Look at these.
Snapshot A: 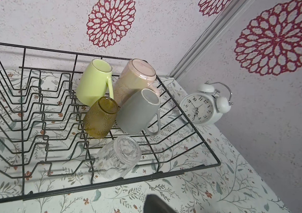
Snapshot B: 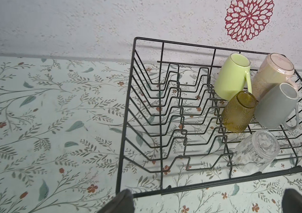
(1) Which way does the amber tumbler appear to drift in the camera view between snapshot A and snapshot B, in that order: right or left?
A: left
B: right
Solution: B
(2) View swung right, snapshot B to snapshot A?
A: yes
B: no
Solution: A
